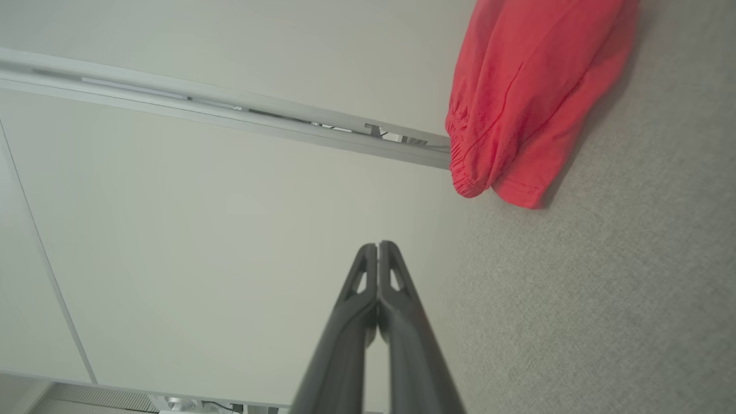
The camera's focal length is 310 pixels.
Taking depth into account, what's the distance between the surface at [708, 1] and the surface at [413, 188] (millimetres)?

580 millimetres.

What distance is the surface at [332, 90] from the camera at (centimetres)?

62.6 centimetres.

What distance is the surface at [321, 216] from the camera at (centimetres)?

73.8 centimetres.

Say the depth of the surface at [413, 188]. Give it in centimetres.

71.0 centimetres.

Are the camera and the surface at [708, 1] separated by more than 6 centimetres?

Yes.

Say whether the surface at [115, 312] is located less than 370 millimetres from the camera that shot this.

No.

